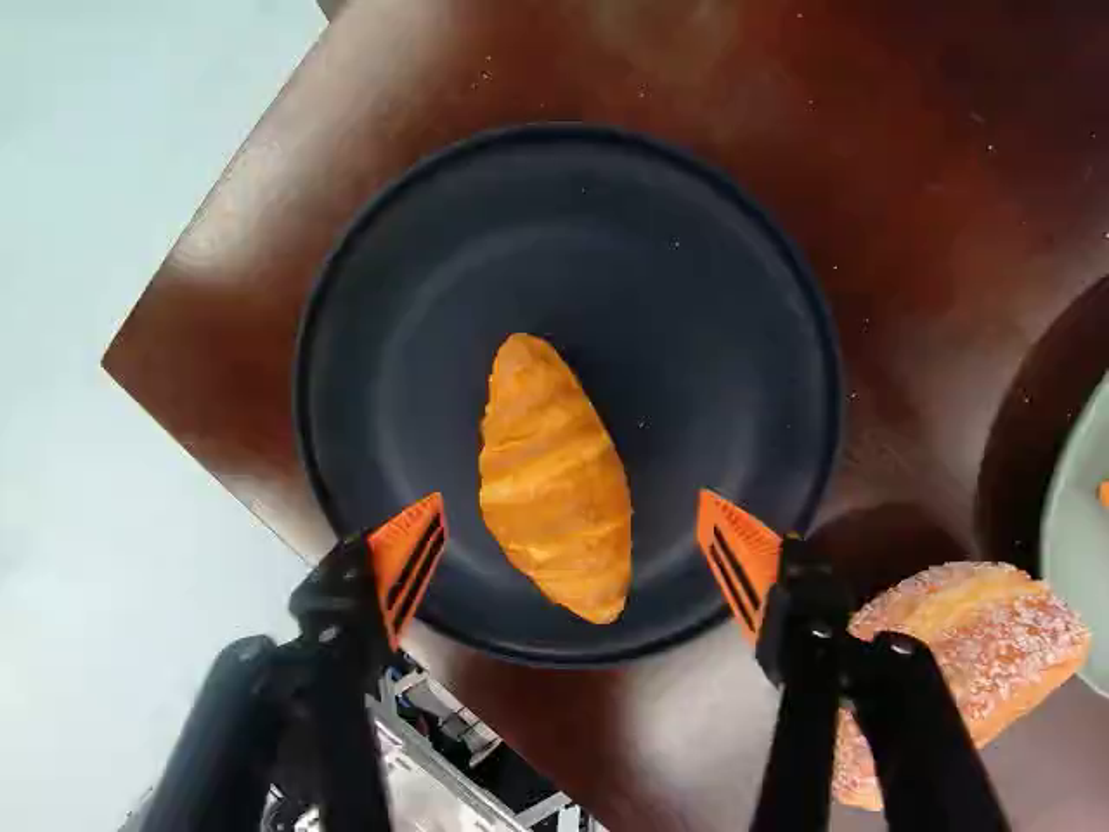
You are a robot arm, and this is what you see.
Ignore everything else; how wide is the croissant at (x=557, y=501)?
=> About 6.4 centimetres.
The dark plate at (x=595, y=241) to the sugared bread roll at (x=1007, y=642), how far?
=> About 24.2 centimetres.
the depth at the sugared bread roll at (x=1007, y=642)?
=> About 16.4 centimetres.
real length of the croissant at (x=557, y=501)?
=> About 11.6 centimetres.
